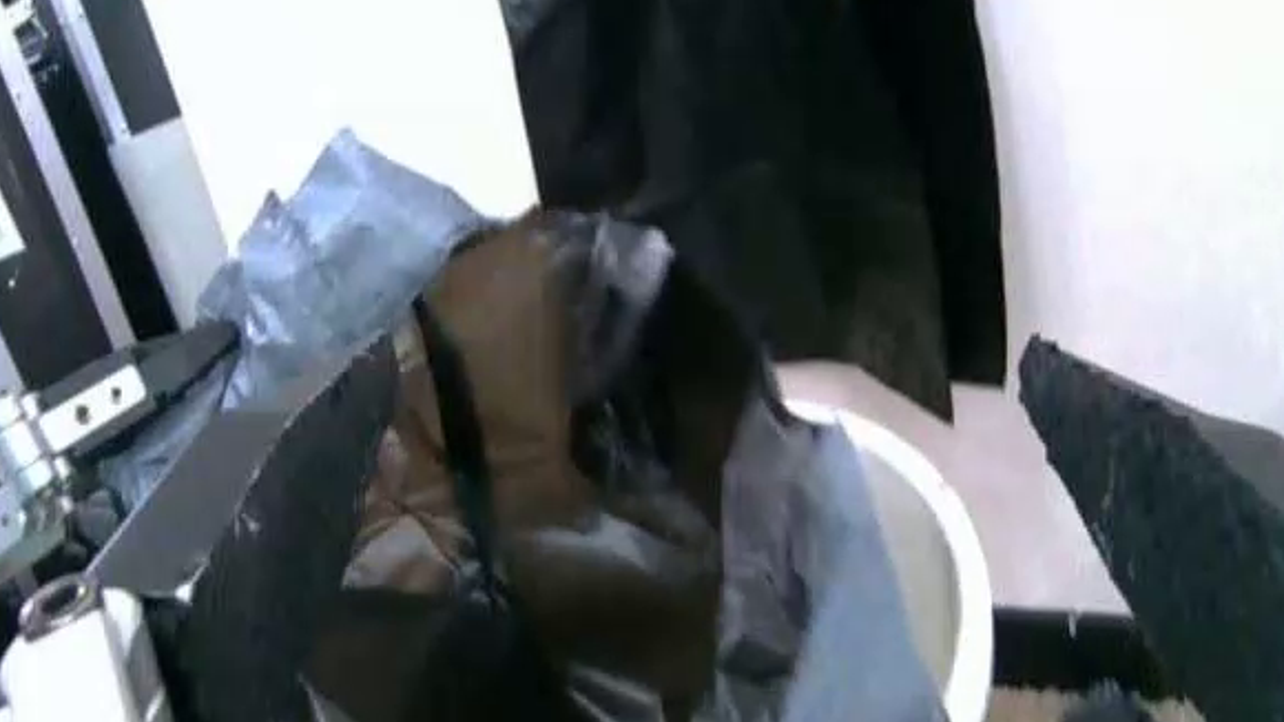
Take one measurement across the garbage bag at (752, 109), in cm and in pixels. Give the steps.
Real size ≈ 25.5 cm
Opposite edges: (534, 157), (939, 70)
Apparent size = √((939 − 534)² + (157 − 70)²) = 414 px
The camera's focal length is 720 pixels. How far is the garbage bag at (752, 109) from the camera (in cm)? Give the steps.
Distance = focal length × real size / apparent size = 720 × 25.5 / 414 = 44.3 cm
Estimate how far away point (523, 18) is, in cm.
46.2
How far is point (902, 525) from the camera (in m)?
0.319
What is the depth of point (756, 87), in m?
0.473
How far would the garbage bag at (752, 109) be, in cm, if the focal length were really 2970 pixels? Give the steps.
Distance = focal length × real size / apparent size = 2970 × 25.5 / 414 = 182.9 cm
